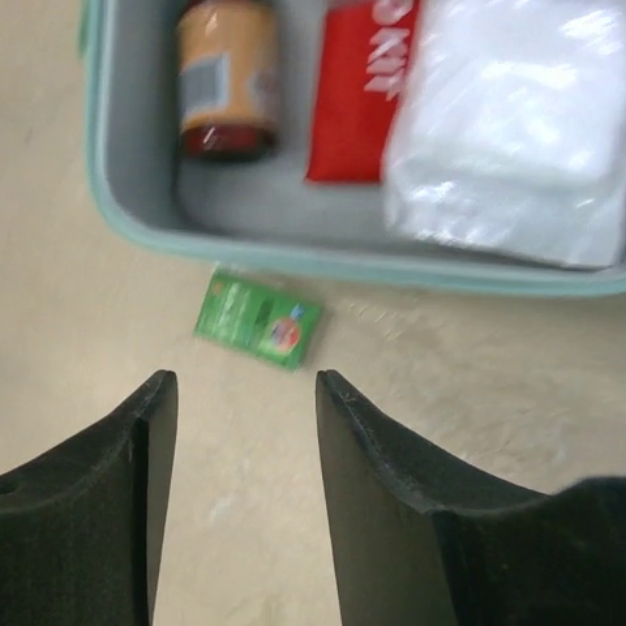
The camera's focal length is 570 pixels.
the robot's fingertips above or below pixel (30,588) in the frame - above
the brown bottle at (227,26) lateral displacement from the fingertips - left by 0.9 centimetres
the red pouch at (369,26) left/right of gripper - right
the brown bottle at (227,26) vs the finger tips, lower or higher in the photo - higher
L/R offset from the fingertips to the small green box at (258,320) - right by 0.5 centimetres
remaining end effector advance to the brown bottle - 16.5 centimetres
